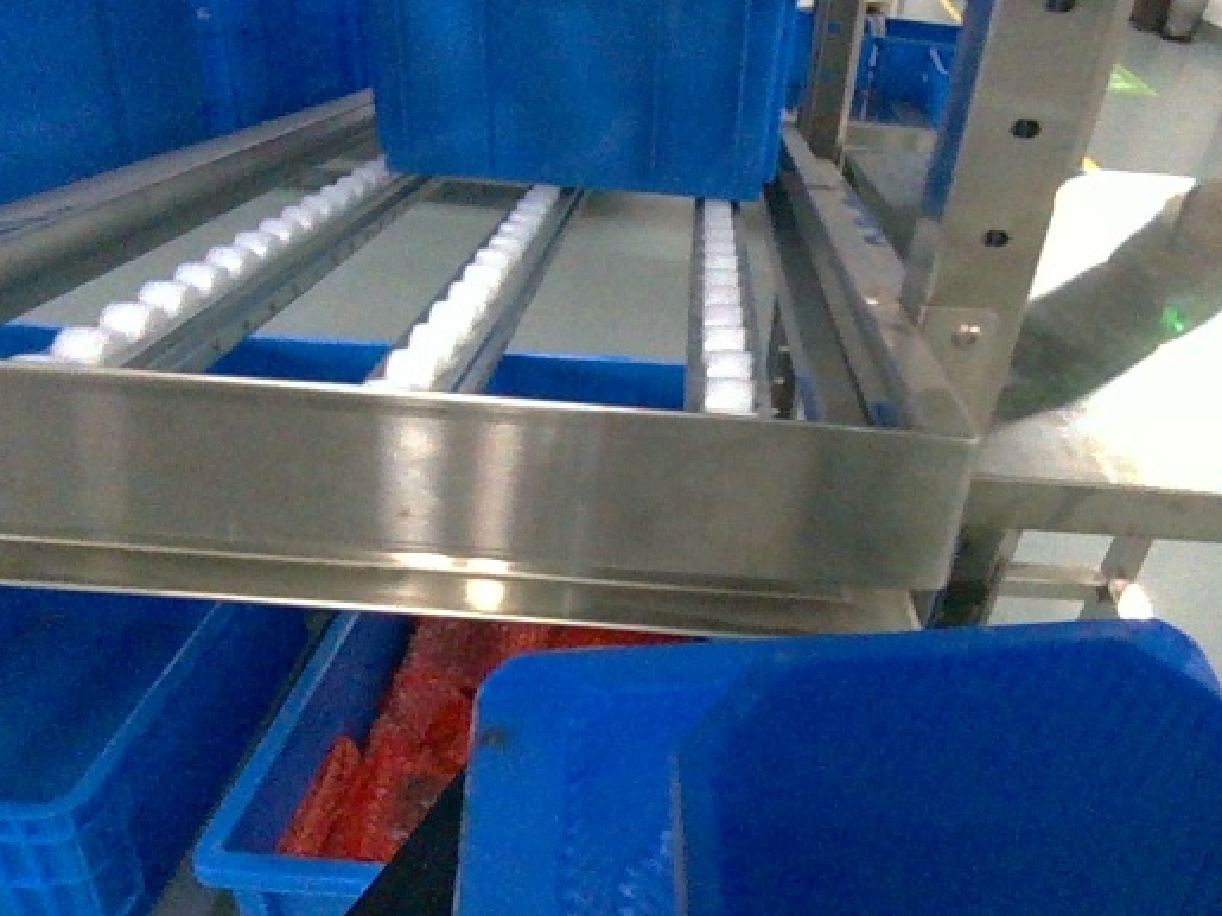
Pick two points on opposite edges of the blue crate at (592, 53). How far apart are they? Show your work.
True span ≈ 31.4 cm
Opposite edges: (371, 53), (788, 53)
Span in the image = 788 − 371 = 417 px
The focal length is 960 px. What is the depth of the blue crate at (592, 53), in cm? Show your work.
Distance from the camera = focal length × true span / span in the image = 960 × 31.4 / 417 = 72.3 cm
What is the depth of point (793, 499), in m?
0.353
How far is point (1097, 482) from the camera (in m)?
0.568
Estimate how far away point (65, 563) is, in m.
0.371
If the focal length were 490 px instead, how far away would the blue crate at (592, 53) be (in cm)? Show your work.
Distance from the camera = focal length × true span / span in the image = 490 × 31.4 / 417 = 36.9 cm
